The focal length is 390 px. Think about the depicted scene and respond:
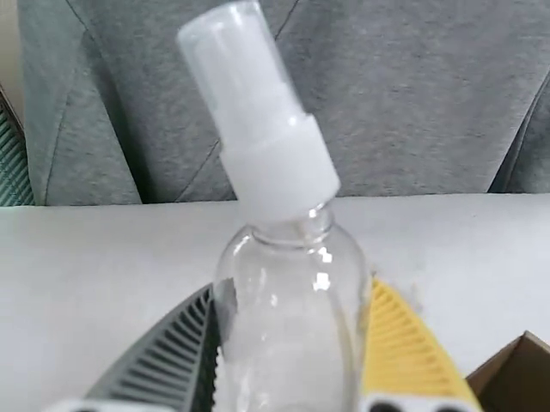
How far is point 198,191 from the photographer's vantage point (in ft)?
1.092

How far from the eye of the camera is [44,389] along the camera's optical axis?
0.196 m

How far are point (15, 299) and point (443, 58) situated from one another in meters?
0.331

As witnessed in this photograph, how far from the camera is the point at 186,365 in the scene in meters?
0.088

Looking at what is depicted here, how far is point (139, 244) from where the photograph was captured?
274mm

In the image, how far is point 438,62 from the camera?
0.288 m

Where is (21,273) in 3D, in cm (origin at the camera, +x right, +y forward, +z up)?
(-16.6, 25.4, -4.2)

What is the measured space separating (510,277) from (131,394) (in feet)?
0.868

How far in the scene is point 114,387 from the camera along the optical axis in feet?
0.257

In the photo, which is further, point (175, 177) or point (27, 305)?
point (175, 177)

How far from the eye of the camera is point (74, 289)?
0.798ft

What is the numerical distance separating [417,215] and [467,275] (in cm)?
6.4

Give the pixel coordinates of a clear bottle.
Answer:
(291,344)

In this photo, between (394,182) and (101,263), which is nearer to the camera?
(101,263)

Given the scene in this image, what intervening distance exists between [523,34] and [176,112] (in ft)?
0.870

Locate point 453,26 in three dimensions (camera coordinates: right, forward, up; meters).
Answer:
(0.124, 0.273, 0.128)

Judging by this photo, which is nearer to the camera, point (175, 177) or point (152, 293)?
point (152, 293)

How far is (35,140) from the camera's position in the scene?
12.03 inches
